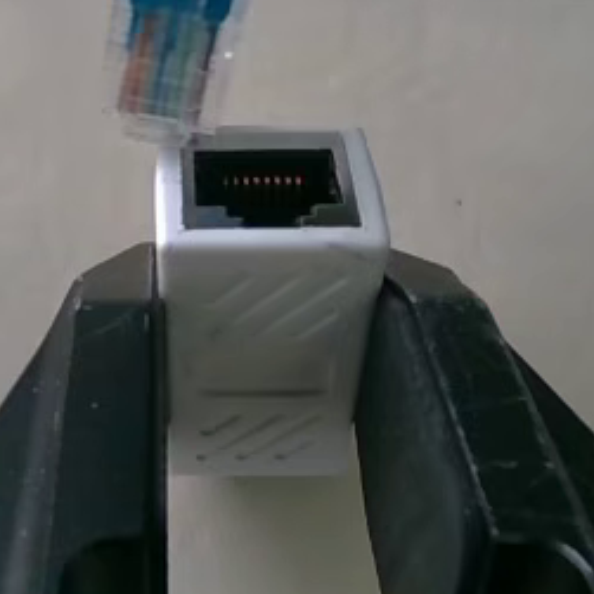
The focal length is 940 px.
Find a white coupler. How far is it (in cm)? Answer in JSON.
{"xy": [270, 341], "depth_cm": 8.8}
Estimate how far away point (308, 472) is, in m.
0.099
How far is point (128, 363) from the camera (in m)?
0.075
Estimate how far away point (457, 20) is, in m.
0.138
